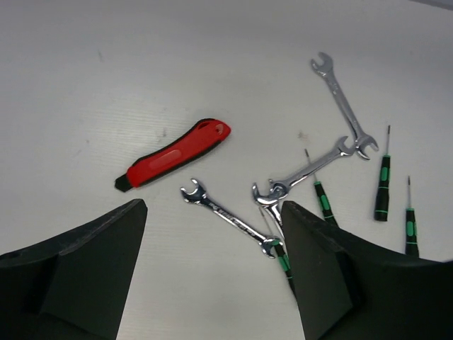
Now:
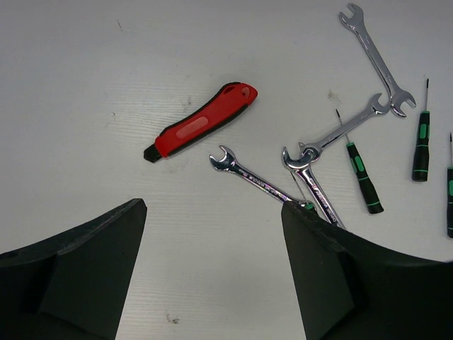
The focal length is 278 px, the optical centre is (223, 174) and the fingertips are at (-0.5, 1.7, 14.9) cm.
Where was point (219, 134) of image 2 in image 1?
[191, 167]
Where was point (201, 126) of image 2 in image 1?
[174, 158]
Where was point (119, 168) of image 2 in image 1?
[88, 196]
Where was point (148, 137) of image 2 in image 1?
[121, 166]
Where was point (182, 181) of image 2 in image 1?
[152, 212]
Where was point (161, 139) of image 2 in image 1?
[134, 169]
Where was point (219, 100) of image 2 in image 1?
[194, 134]
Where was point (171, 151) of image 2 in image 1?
[143, 181]
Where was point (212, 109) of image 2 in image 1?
[186, 143]
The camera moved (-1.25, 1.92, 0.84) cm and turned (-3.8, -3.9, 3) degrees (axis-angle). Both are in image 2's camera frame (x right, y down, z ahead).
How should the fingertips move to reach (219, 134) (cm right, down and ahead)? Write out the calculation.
In image 1: (191, 167)
Lens distortion: small
Without the rotation = (191, 167) rotated by (3.8, 3.9, -3) degrees = (209, 150)
Parallax in y = 150 - 134 = 16 px
Pixels from centre = 150 - 174 = -24 px
Depth = (focal length × move down - pixels from centre × move ahead) / parallax = (278 × 1.92 - (-24) × 0.84) / 16 = (533.76 - (-20.16)) / 16 = 553.92 / 16 = 34.6 cm
Right of the camera = (x - centre x) × depth / focal length = (219 - 223) × 34.6 / 278 = -0.5 cm
Down from the camera = (y - centre y) × depth / focal length = (134 - 174) × 34.6 / 278 = -5.0 cm
From the fingertips = (right, down, depth) - fingertips = (-0.5, -5.0, 34.6) - (-0.5, 1.7, 14.9) = (0.0, -6.7, 19.7) cm
Is that point where the fingertips would close? no
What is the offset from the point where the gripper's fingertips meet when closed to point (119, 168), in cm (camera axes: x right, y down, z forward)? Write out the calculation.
In image 1: (88, 196)
Lens distortion: small
Without the rotation = (88, 196) rotated by (3.8, 3.9, -3) degrees = (112, 183)
Parallax in y = 183 - 168 = 15 px
Pixels from centre = 183 - 174 = 9 px
Depth = (focal length × move down - pixels from centre × move ahead) / parallax = (278 × 1.92 - 9 × 0.84) / 15 = (533.76 - 7.56) / 15 = 526.2 / 15 = 35.1 cm
Right of the camera ≈ -13.3 cm
Down from the camera ≈ -0.8 cm
From the fingertips = (right, down, depth) - fingertips = (-13.3, -0.8, 35.1) - (-0.5, 1.7, 14.9) = (-12.8, -2.5, 20.2) cm
Is that point where the fingertips would close? no
